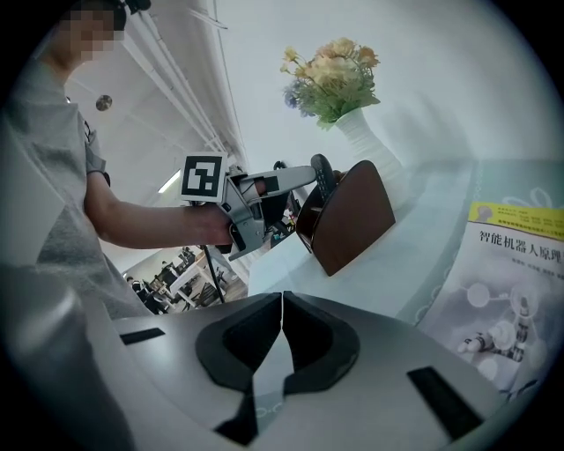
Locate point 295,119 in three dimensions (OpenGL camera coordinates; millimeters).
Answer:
(76, 645, -663)

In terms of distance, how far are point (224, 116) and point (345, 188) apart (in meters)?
3.38

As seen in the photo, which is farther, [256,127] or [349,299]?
[256,127]

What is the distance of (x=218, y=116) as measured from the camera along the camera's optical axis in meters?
2.44

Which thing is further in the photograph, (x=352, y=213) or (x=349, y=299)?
(x=352, y=213)

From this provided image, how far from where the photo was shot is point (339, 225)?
17.9cm

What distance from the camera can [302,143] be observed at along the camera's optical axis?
79.1 cm

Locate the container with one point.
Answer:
(348, 216)

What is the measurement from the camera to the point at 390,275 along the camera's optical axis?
0.443 feet

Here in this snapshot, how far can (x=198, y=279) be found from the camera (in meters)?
2.74

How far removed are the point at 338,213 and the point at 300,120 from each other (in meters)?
0.76

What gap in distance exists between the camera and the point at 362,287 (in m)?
0.15

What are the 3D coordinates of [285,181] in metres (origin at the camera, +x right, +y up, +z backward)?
(0.004, 0.065, -0.178)

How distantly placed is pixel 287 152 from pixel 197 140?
337.5 centimetres

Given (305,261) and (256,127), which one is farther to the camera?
(256,127)

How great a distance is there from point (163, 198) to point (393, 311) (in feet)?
17.50

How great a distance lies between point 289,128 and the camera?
789 mm

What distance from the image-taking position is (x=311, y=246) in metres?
0.18
